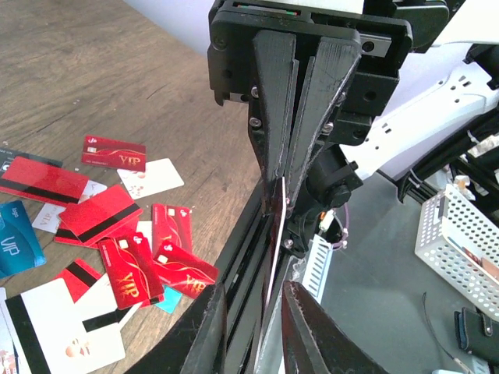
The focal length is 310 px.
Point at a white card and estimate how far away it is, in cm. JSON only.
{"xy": [161, 177], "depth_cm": 46.3}
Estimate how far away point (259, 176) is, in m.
0.572
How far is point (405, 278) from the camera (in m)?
0.595
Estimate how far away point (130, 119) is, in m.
0.500
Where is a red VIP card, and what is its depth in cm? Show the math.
Pixel: (181, 270)
Edge pixels: (174, 288), (192, 255)
Size in the image = √((192 - 174)² + (288 - 255)²) = 38 px
Physical size ≈ 5.0 cm
Depth = focal length · physical size / size in the image = 310 · 5.0 / 38 = 40.8 cm
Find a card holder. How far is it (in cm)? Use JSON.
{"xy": [477, 331], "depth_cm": 56.8}
